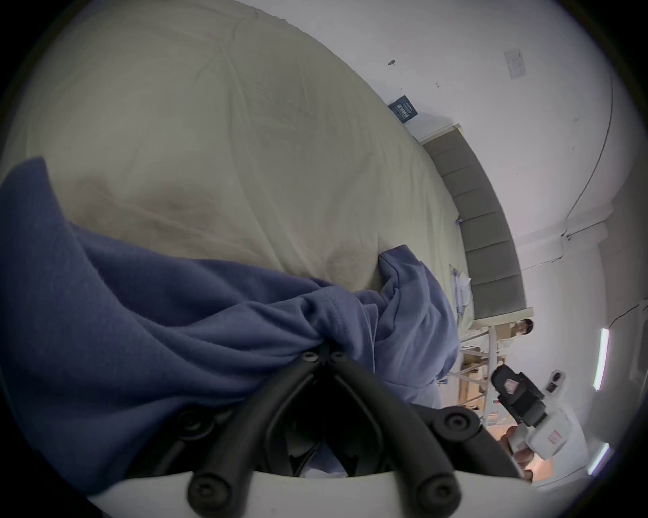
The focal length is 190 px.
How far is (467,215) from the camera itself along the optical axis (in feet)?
2.61

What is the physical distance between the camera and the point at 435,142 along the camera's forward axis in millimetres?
952

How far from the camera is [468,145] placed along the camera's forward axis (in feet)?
2.65

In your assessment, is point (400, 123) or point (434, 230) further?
point (400, 123)

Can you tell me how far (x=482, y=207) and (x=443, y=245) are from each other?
21.36 inches

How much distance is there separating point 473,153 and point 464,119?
322 mm

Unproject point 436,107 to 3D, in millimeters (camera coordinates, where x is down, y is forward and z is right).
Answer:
(-941, 803, 691)

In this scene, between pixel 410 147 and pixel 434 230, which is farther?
pixel 410 147

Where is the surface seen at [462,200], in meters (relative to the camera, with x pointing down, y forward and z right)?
(-0.318, 0.820, 0.733)

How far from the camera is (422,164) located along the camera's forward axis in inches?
26.17

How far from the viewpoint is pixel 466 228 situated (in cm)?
79.2

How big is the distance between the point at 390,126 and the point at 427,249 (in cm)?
36.8

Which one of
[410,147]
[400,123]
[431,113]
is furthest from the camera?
[431,113]

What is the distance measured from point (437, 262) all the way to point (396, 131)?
0.42 metres

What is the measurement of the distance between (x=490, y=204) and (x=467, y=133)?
26.89 inches

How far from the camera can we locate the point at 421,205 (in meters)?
0.41

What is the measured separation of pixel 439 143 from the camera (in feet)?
3.06

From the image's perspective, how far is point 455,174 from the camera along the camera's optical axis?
85.6cm

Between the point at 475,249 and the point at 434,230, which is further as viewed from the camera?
the point at 475,249

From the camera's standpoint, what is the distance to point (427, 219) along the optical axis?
422mm

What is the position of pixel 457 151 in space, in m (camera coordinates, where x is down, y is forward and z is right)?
(-0.649, 0.852, 0.800)

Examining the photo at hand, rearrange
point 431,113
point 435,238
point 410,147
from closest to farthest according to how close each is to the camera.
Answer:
point 435,238 < point 410,147 < point 431,113

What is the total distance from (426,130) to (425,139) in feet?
0.23
